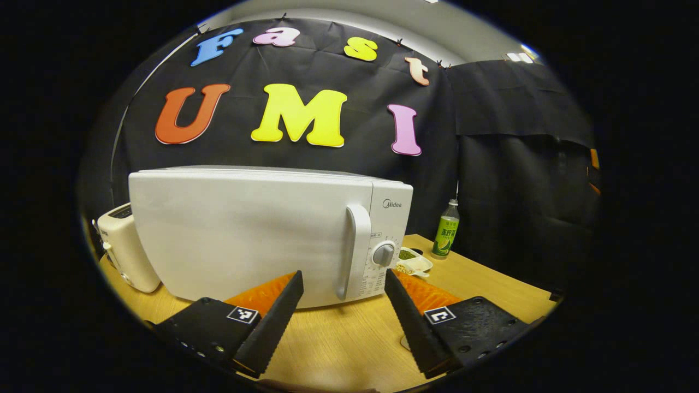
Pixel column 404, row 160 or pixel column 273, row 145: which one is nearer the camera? Pixel column 273, row 145.
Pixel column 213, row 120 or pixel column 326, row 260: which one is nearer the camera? Pixel column 326, row 260.
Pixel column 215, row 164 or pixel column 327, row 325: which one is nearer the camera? Pixel column 327, row 325.
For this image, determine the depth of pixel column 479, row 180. Close to 0.717m.
